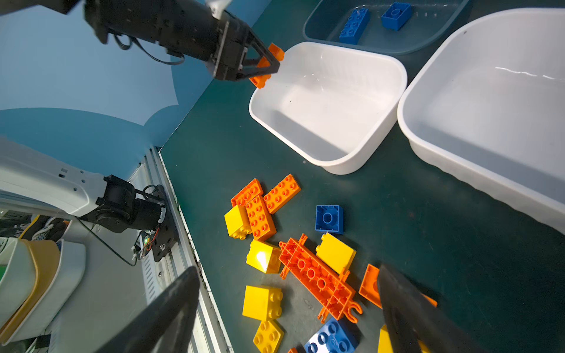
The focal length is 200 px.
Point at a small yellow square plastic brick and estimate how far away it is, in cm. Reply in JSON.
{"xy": [262, 303], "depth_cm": 25.1}
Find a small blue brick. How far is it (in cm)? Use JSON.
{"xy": [357, 21], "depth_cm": 37.5}
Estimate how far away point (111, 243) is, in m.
0.584
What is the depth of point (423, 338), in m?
0.064
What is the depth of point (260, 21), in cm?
64.3
